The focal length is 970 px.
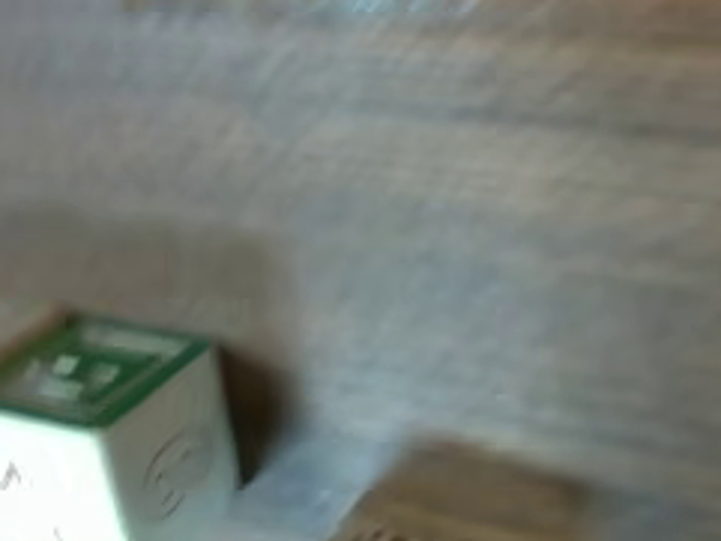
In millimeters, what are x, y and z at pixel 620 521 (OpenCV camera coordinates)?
(38, 37, 136)

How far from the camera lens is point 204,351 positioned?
0.157m

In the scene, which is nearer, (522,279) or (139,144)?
(522,279)

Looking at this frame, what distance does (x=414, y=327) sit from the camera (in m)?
0.139

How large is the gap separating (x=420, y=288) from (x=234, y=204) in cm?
3.0

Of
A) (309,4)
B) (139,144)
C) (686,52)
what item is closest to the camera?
(686,52)

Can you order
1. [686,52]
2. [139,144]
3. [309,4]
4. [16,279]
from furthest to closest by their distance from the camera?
[16,279] → [139,144] → [309,4] → [686,52]

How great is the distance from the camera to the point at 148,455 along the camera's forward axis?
14.6cm

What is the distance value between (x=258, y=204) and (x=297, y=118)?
0.61 inches

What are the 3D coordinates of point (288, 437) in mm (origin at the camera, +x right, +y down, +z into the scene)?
(-11, 28, 160)

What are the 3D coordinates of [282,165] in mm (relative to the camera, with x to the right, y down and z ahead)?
(-10, -14, 139)

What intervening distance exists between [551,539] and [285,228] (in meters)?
0.061

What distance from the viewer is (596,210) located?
4.71 inches

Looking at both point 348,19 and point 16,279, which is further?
point 16,279

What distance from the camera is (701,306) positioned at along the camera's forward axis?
4.63 inches

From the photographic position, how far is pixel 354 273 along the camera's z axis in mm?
141

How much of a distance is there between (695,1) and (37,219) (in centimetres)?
11.0

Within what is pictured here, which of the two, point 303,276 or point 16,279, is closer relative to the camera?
point 303,276

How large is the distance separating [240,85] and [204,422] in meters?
0.054

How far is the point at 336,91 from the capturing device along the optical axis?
131mm

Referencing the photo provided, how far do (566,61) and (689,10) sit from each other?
0.050 ft

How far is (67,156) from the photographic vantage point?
157 mm

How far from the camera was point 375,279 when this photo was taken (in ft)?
0.457
